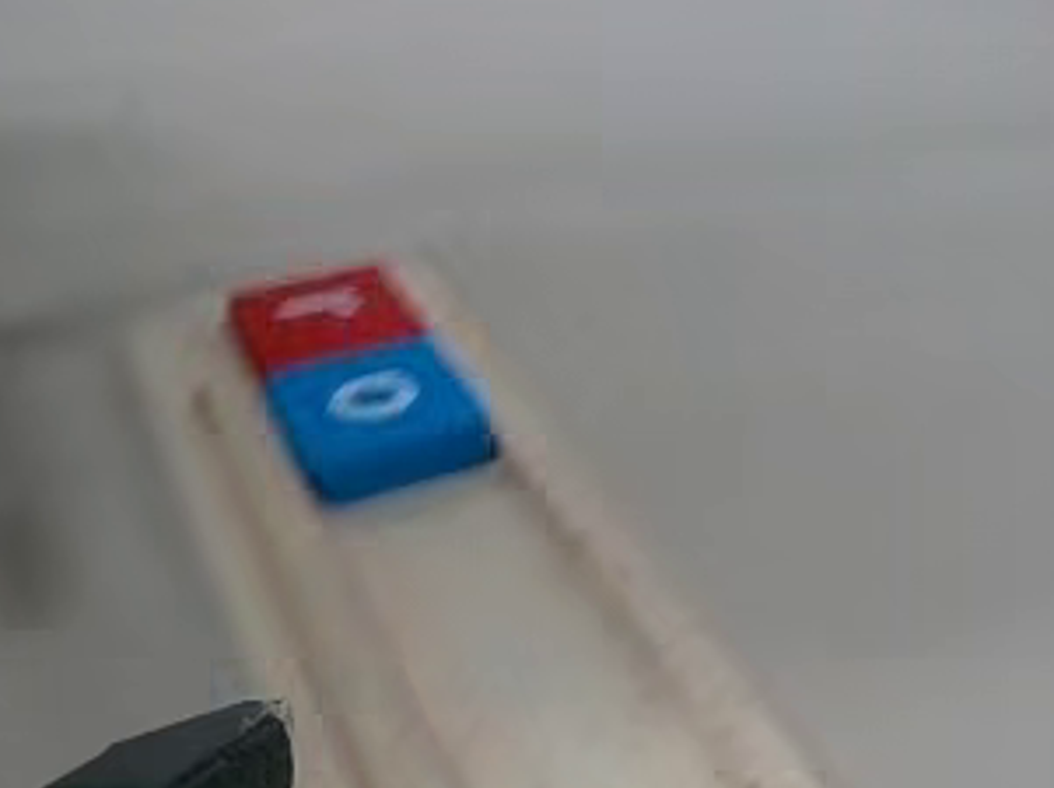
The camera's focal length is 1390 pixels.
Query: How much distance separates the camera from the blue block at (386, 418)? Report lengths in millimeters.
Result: approximately 227 mm
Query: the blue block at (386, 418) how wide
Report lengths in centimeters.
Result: approximately 3.2 cm
